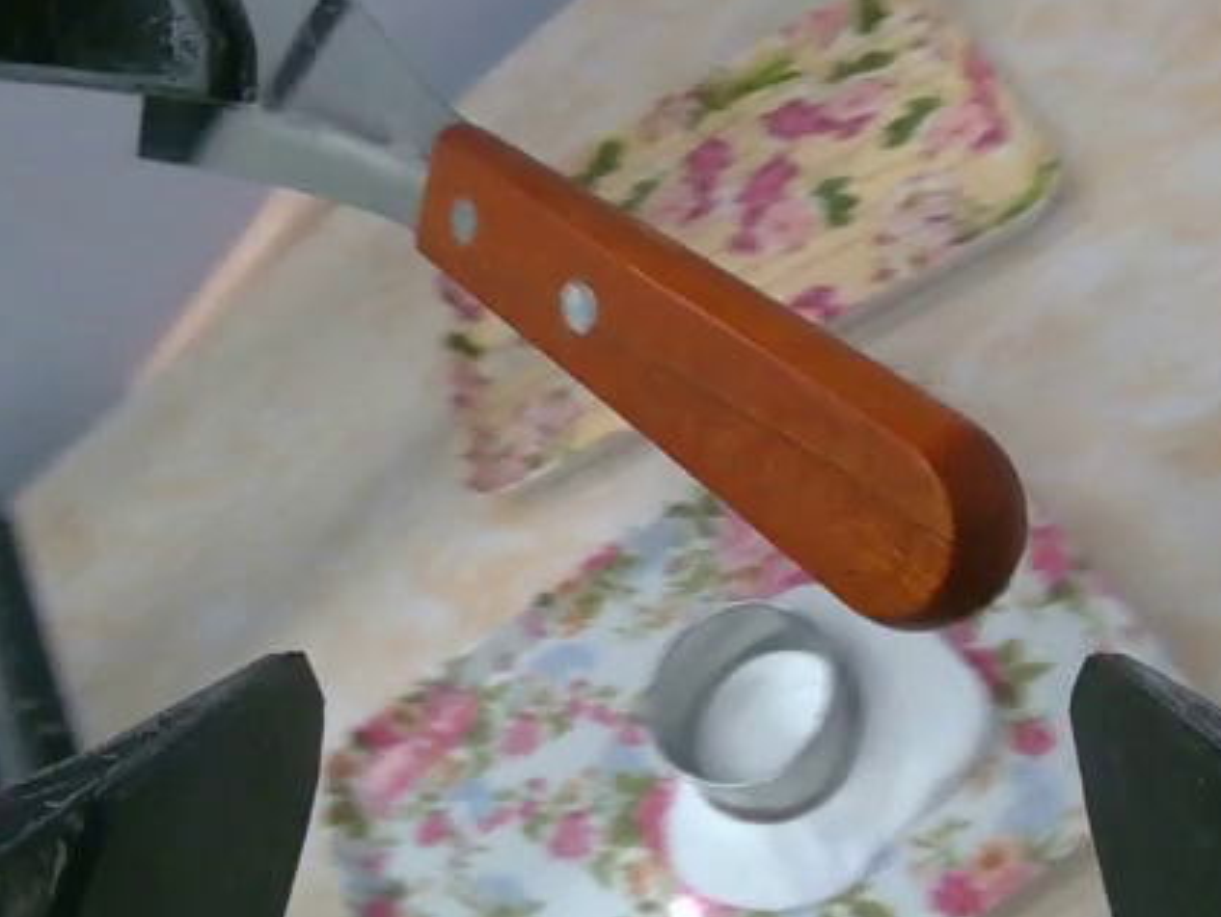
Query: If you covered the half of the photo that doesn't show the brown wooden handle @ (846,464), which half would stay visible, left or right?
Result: right
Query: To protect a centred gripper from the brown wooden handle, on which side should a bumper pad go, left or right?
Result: right
